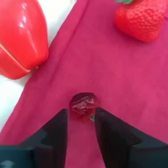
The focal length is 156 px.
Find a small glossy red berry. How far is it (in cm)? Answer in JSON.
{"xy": [84, 104], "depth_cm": 12.1}
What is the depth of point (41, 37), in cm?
10.2
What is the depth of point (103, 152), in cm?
8.8
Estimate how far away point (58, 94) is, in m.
0.13
